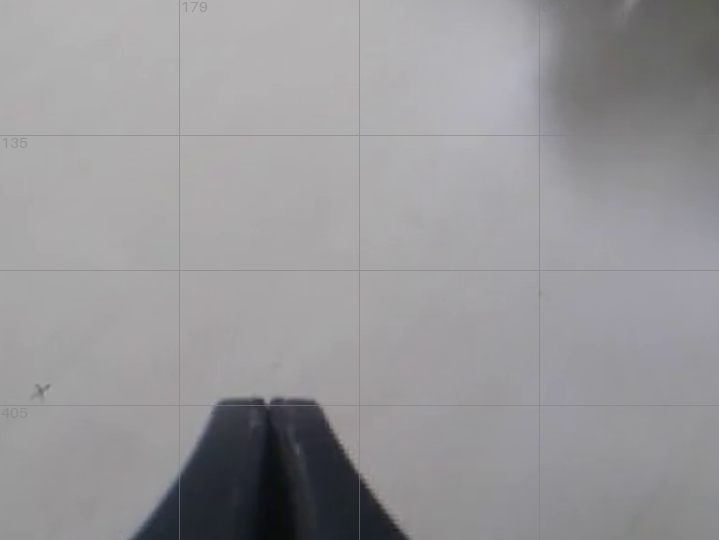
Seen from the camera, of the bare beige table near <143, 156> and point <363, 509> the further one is the bare beige table near <143, 156>.
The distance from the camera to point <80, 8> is 0.56 m.
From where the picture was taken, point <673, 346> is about 0.44 m away.
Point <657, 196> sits 0.50 m from the camera.
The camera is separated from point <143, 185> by 0.48 m.
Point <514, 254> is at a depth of 0.47 m.
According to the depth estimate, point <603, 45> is 0.57 m from the camera.
